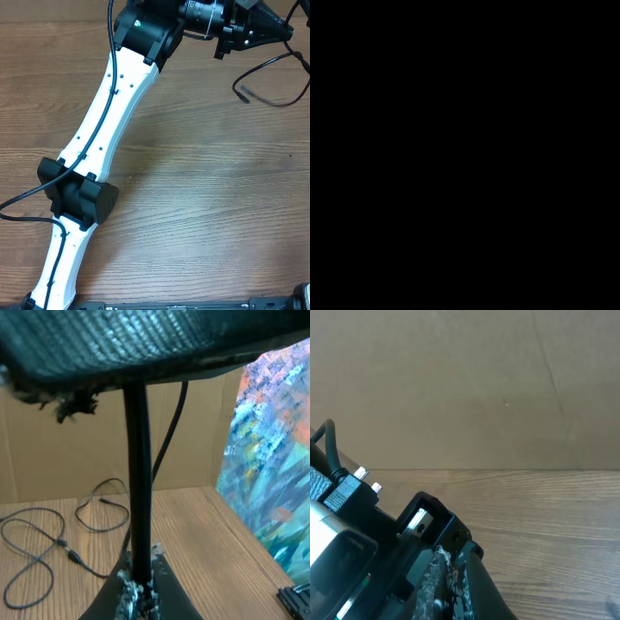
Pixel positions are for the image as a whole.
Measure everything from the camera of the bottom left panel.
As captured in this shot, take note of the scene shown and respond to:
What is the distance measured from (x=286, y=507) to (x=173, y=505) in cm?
54.8

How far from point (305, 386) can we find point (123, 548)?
0.72 metres

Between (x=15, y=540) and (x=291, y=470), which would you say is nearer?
(x=15, y=540)

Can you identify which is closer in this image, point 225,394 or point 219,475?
point 225,394

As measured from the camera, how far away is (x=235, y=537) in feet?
2.40

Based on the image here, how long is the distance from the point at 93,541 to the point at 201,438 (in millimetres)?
416

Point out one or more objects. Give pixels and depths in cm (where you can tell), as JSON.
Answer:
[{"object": "cardboard wall", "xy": [21, 437], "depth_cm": 69.5}, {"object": "black strand", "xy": [139, 482]}, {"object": "blurred dark woven mass", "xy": [155, 339], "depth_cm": 5.0}, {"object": "painted panel", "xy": [308, 464], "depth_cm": 104.9}]

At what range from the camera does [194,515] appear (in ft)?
2.61

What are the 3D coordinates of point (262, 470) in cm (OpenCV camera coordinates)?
(36.7, 2.0, 100.2)

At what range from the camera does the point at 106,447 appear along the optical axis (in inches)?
30.34

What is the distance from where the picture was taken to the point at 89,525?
28.47 inches

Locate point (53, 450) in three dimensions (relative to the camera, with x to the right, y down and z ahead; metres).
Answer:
(-0.261, -0.038, 0.733)

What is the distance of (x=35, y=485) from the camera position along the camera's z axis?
30.05 inches

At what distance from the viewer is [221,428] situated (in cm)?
84.8

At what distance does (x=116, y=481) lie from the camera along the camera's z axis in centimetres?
83.2

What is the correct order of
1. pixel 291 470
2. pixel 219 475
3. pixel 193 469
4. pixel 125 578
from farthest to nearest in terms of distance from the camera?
pixel 291 470 > pixel 219 475 > pixel 193 469 > pixel 125 578

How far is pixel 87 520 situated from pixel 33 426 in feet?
0.88

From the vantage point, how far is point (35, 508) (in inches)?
29.95
